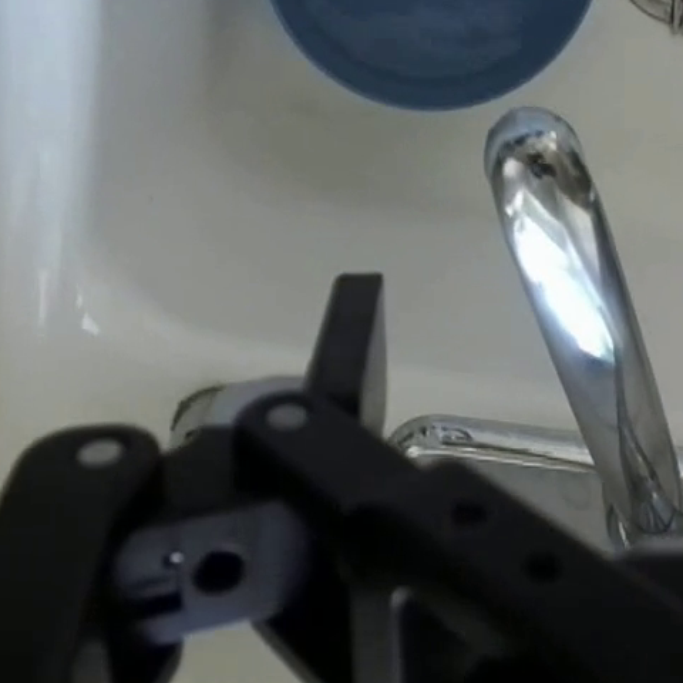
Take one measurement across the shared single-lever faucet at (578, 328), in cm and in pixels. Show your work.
Real size ~ 2.8 cm
Opposite edges: (545, 340), (633, 310)
Apparent size = sqrt((633 - 545)**2 + (340 - 310)**2) = 93 px
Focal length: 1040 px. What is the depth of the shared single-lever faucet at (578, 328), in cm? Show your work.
Distance = focal length * real size / apparent size = 1040 * 2.8 / 93 = 31.3 cm
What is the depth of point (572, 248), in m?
0.298
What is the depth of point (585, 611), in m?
0.078
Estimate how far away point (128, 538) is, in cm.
9.9
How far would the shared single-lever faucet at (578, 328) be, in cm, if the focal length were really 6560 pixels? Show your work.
Distance = focal length * real size / apparent size = 6560 * 2.8 / 93 = 197.5 cm
